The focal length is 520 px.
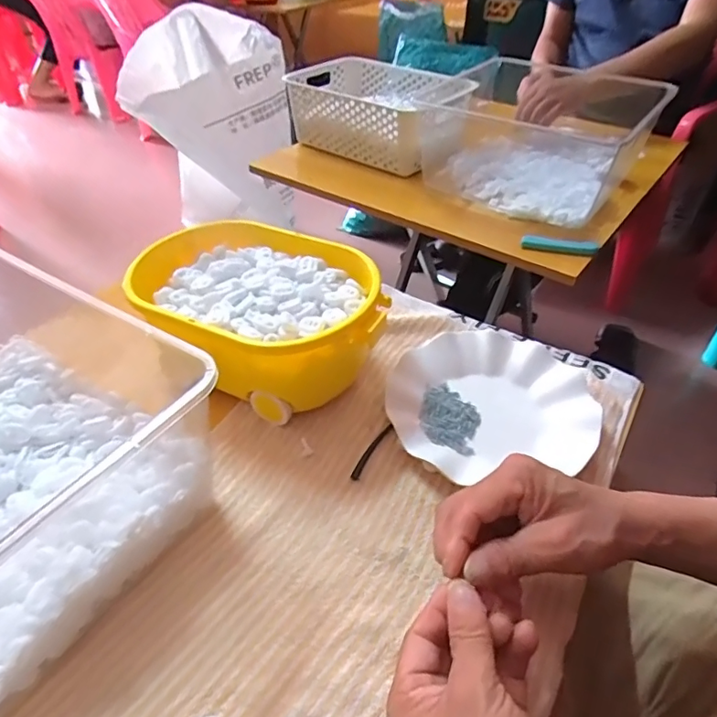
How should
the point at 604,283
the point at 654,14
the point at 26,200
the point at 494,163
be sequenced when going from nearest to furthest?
the point at 494,163, the point at 654,14, the point at 604,283, the point at 26,200

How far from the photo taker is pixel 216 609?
1.164 ft

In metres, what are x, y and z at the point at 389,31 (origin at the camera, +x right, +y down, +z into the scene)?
(0.093, -0.993, 1.573)

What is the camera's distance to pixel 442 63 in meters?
1.44

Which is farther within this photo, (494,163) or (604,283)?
(604,283)

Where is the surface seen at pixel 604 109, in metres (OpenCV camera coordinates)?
(0.569, -0.578, 1.201)

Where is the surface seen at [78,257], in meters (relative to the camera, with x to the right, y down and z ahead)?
(-1.067, -0.385, 1.971)

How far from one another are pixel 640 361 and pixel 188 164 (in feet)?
4.20

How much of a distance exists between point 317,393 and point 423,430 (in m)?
0.10

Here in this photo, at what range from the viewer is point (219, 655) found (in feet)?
1.10

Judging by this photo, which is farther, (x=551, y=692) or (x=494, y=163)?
(x=494, y=163)

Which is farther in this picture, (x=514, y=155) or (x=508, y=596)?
(x=514, y=155)

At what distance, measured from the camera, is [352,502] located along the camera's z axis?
0.42 meters

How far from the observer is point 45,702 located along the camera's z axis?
31.8 centimetres

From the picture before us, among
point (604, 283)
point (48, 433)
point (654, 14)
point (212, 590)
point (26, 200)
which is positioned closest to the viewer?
point (212, 590)

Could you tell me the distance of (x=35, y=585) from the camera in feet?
1.04

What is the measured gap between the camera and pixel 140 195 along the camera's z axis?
2088mm

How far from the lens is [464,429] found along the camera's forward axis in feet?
1.50

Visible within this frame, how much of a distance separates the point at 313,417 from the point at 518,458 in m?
0.21

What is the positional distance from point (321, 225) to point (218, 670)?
154.5cm

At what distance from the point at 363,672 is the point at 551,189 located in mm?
720

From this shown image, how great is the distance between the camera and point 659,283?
1.70 m

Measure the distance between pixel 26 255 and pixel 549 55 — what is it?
1779mm
